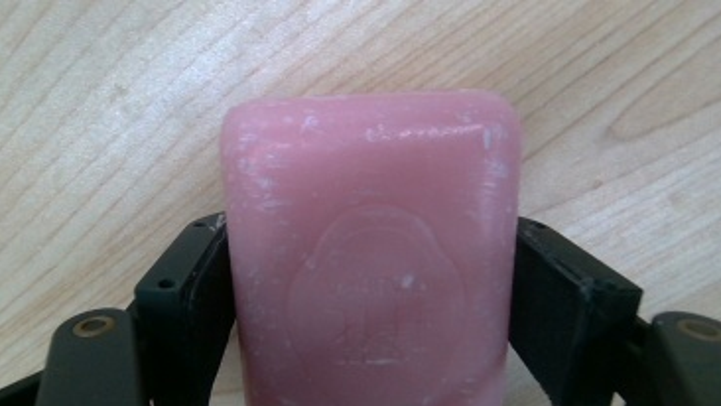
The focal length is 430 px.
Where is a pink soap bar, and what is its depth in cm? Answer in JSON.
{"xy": [373, 178], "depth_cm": 6.6}
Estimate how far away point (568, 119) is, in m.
0.097
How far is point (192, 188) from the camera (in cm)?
10.3
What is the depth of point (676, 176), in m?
0.100
